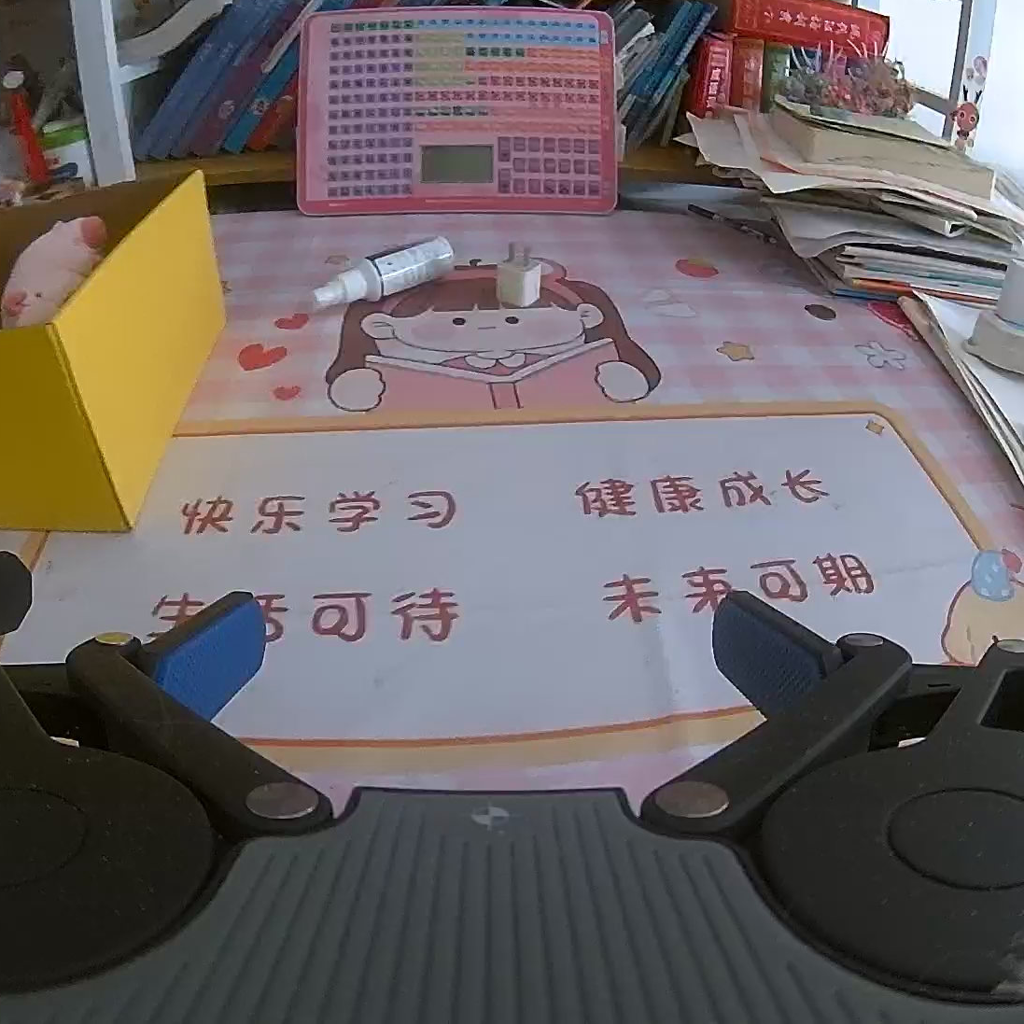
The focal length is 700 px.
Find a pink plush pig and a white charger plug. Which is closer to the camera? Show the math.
Pink plush pig: at (48, 268), depth: about 34.5 cm
White charger plug: at (519, 277), depth: about 49.8 cm
Depths: 34.5 < 49.8
Answer: pink plush pig
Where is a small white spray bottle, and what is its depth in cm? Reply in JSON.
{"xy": [384, 271], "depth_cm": 49.4}
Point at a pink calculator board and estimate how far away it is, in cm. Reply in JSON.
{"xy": [458, 114], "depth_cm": 64.1}
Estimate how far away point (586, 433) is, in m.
0.388
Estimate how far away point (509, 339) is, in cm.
46.9
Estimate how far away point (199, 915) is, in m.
0.039
